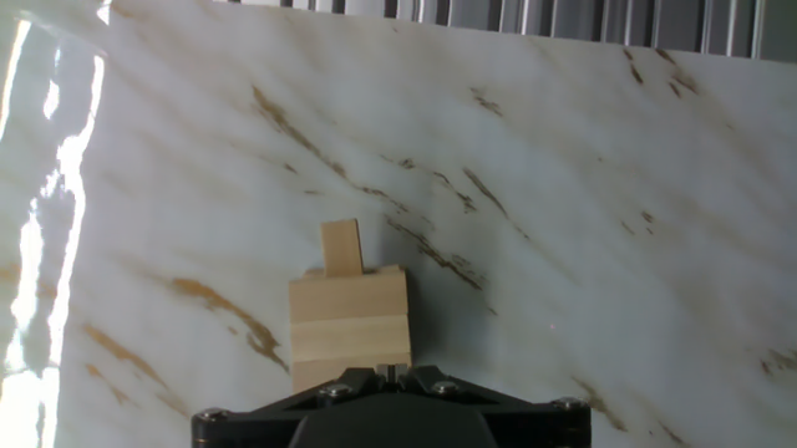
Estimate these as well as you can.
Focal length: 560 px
> real length of the protruding block near (341, 247), in centimeters? Roughly is fine. Don't use digits.
four centimetres
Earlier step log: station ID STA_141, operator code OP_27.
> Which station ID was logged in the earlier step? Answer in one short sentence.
The station ID logged was STA_141.
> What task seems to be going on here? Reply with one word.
Stacking
> Before I pick it up, is the protruding block near (341, 247) wider than 1 centimetre?
yes
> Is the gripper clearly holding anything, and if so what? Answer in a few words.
Nothing clearly visible in its grip
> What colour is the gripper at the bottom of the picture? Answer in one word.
Black
